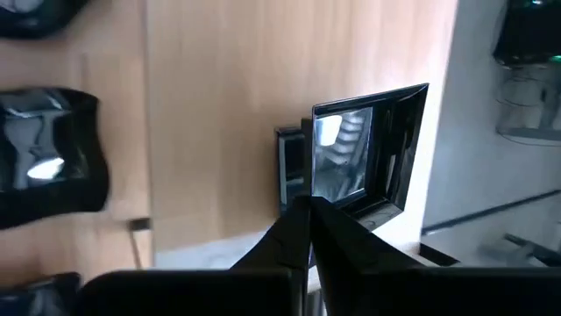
**Question:** What depth does the camera see the small square plate @ (359, 148) at? (Unit: cm) Roughly is fine.
**Answer:** 12 centimeters.

**Question:** The spot at pixel (313, 212) or the spot at pixel (482, 223): which one is nearer the camera?
**Answer:** The spot at pixel (313, 212).

**Question:** The spot at pixel (543, 219) vs the spot at pixel (297, 234), which is nearer the lens?
**Answer:** The spot at pixel (297, 234).

**Question:** Find the depth of the spot at pixel (500, 99). (Unit: cm) Roughly is fine.
**Answer:** 237 centimeters.

**Question:** Which is farther out, the spot at pixel (504, 49) or the spot at pixel (165, 150)?
**Answer:** The spot at pixel (504, 49).

**Question:** How long would a straight line from the small square plate @ (359, 148) to the spot at pixel (313, 212) be? (Unit: cm) Roughly is fine.
**Answer:** 5 centimeters.

**Question:** How far apart, point to point, are the spot at pixel (504, 49) and the spot at pixel (482, 223)? (Unit: cm) Roughly is fine.
**Answer:** 155 centimeters.

